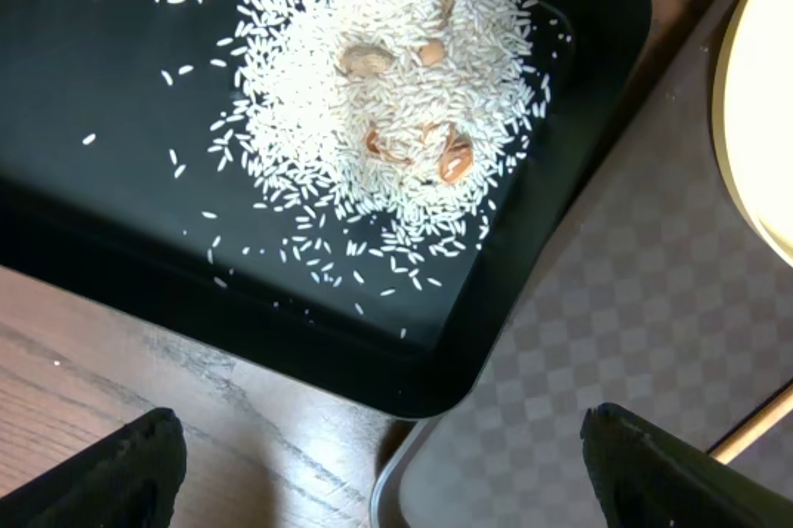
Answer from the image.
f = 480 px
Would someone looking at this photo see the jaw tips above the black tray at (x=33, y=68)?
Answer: No
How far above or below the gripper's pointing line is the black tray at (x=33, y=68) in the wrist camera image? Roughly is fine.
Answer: 6 cm up
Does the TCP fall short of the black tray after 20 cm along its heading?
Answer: No
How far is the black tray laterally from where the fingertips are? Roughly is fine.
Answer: 14 cm to the left
